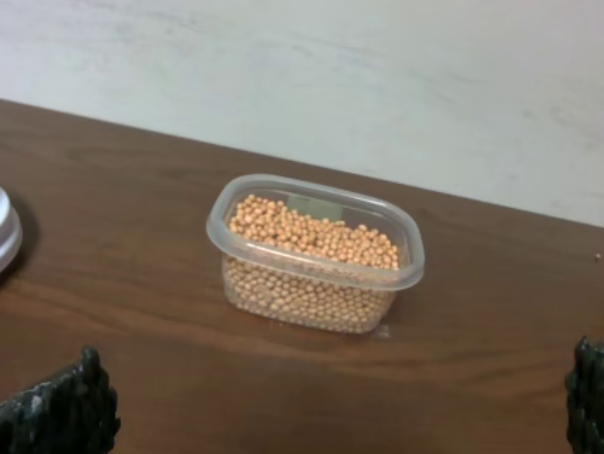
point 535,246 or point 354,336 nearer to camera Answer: point 354,336
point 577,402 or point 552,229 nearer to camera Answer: point 577,402
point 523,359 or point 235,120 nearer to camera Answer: point 523,359
